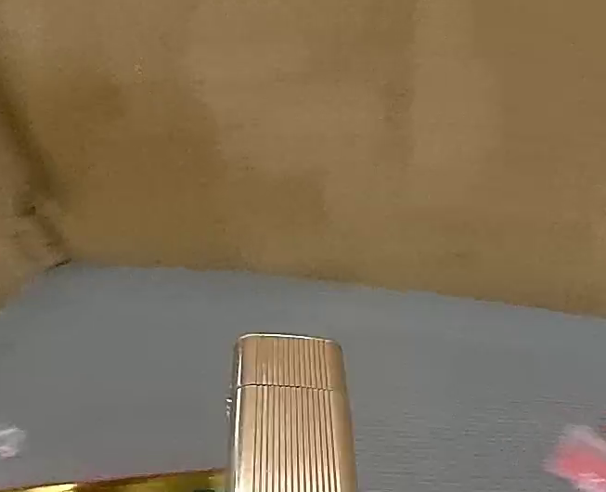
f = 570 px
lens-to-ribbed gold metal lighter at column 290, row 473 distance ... 11 cm
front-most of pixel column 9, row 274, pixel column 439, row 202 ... pixel column 439, row 202
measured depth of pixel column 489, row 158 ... 51 cm
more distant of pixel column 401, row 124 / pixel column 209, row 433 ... pixel column 401, row 124
